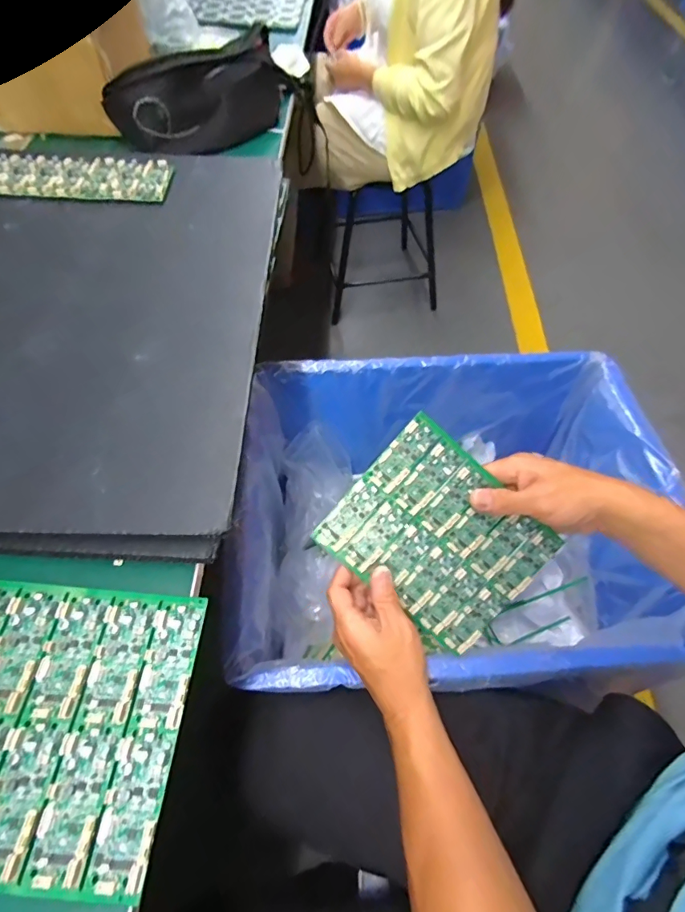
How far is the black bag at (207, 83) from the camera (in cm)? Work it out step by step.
Endpoints: (122, 138), (308, 80)
Actual span ~ 27.3 cm
Span in pixels = sqrt((308 - 122)**2 + (138 - 80)**2) = 195 px
Focal length ~ 450 px
Depth = focal length * actual span / span in pixels = 450 * 27.3 / 195 = 63.0 cm
